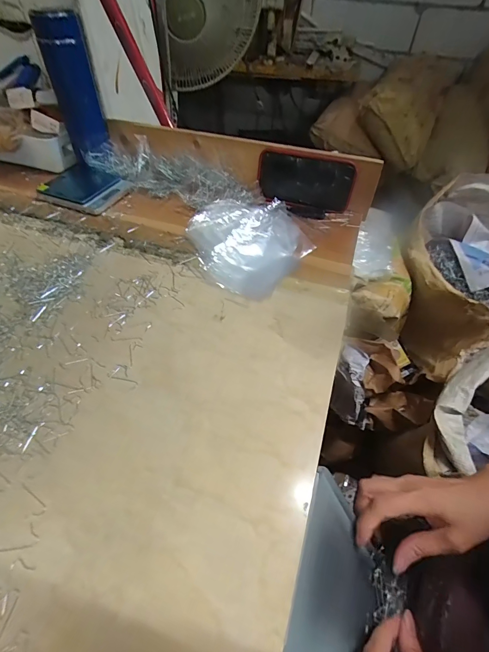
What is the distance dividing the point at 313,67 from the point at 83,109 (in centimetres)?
136.5

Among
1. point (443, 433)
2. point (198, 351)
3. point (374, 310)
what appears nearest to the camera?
point (198, 351)

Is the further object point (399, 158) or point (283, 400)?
point (399, 158)

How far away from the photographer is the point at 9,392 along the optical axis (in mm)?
325

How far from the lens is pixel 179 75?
939mm

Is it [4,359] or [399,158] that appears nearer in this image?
[4,359]

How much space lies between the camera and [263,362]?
1.187 feet

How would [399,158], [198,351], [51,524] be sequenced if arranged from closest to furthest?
[51,524]
[198,351]
[399,158]

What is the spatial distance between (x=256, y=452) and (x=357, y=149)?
1.673 metres

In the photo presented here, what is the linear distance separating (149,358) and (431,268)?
638 millimetres

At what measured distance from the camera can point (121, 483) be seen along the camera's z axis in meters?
0.273

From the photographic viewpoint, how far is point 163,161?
0.581m

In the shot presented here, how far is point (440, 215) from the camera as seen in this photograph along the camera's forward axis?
0.833 m

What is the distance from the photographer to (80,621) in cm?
21.9

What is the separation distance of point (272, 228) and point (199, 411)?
0.295 meters

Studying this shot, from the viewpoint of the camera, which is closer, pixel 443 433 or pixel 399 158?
pixel 443 433

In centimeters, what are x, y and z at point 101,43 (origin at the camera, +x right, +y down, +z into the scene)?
(-22.8, -45.2, 53.3)

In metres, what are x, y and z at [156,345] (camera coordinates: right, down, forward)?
(-0.098, 0.021, 0.371)

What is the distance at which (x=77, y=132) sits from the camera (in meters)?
0.558

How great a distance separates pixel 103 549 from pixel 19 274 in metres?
0.354

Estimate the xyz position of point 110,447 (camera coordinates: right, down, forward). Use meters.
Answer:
(-0.118, 0.107, 0.293)

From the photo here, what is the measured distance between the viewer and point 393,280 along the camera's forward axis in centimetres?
73.5

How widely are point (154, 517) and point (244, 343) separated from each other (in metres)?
0.189
